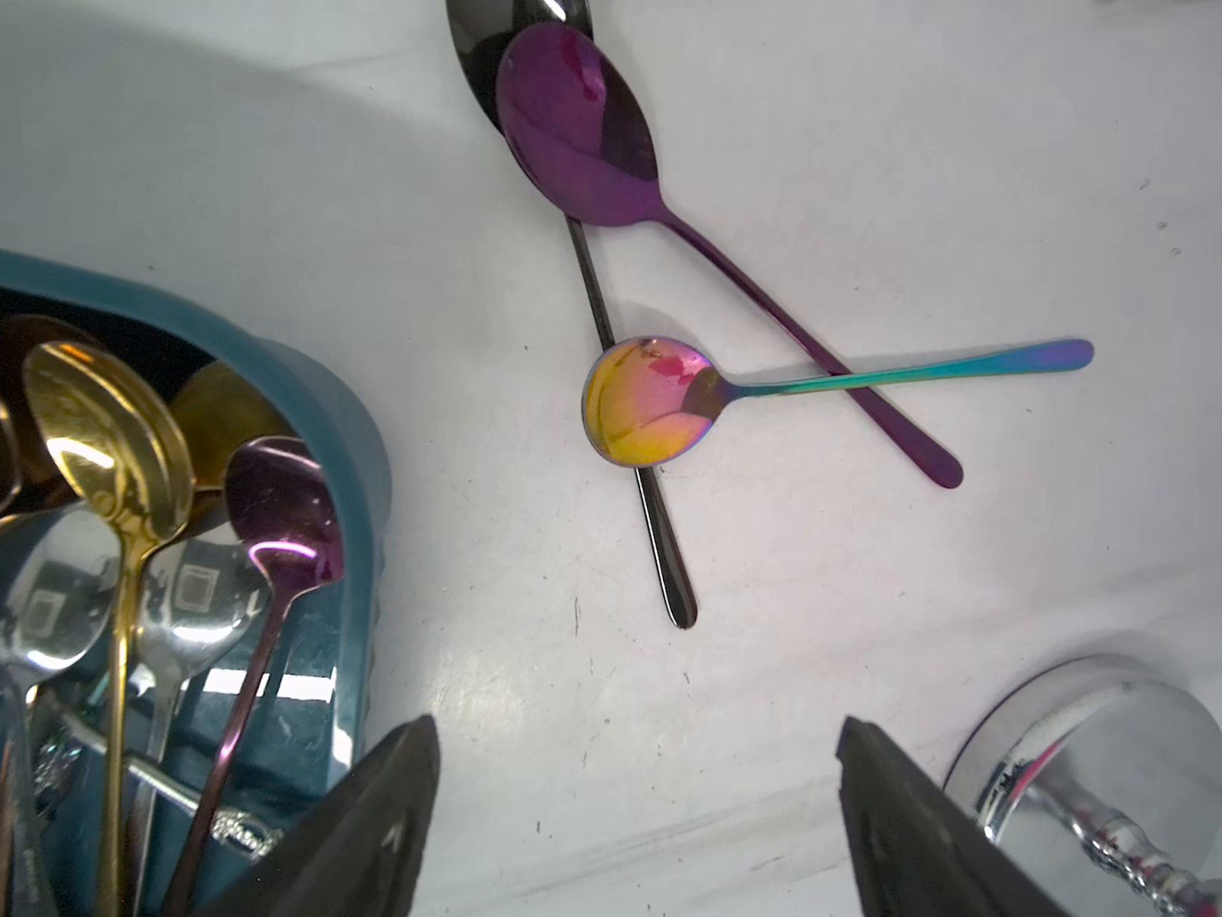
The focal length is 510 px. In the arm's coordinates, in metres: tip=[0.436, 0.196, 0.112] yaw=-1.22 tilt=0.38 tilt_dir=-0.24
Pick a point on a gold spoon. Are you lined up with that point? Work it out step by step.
Gold spoon: pixel (114, 437)
Where the gripper would land: (583, 566)
Offset right in the image ~ -0.116 m
Offset up in the image ~ 0.049 m
Image right, in the arm's axes = (cos(yaw), sin(yaw)) = (cos(-1.22), sin(-1.22)) = (0.344, -0.939)
Image up, in the arm's axes = (-sin(yaw), cos(yaw)) = (0.939, 0.344)
Move = offset right * image right + offset up * image up = -0.116 * (0.344, -0.939) + 0.049 * (0.939, 0.344) = (0.006, 0.126) m
Target = tip + move = (0.436, 0.196) + (0.006, 0.126) = (0.442, 0.322) m
Distance to move = sqrt(0.006**2 + 0.126**2) = 0.126 m
Lined up (within 0.02 m)? 0.126 >= 0.02, so no
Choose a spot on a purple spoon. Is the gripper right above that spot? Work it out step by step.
Purple spoon: pixel (573, 122)
Where the gripper would land: (583, 566)
Offset right in the image ~ -0.005 m
Offset up in the image ~ 0.127 m
Image right, in the arm's axes = (cos(yaw), sin(yaw)) = (cos(-1.22), sin(-1.22)) = (0.344, -0.939)
Image up, in the arm's axes = (-sin(yaw), cos(yaw)) = (0.939, 0.344)
Move = offset right * image right + offset up * image up = -0.005 * (0.344, -0.939) + 0.127 * (0.939, 0.344) = (0.118, 0.048) m
Target = tip + move = (0.436, 0.196) + (0.118, 0.048) = (0.554, 0.244) m
Distance to move = sqrt(0.118**2 + 0.048**2) = 0.127 m
Lined up (within 0.02 m)? 0.127 >= 0.02, so no
